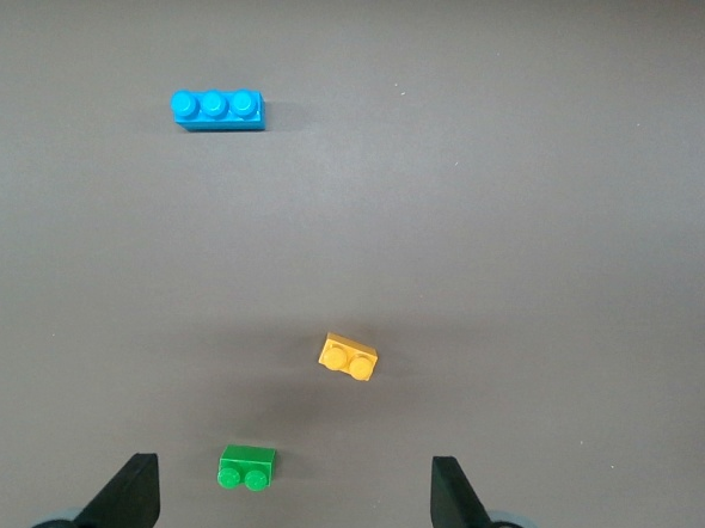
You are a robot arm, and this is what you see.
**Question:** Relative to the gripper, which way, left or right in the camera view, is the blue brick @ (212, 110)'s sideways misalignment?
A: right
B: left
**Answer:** B: left

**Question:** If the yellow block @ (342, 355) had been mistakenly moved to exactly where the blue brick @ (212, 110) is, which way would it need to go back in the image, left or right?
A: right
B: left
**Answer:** A: right

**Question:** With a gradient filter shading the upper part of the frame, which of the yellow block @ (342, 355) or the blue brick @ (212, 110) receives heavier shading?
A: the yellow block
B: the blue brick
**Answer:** B: the blue brick

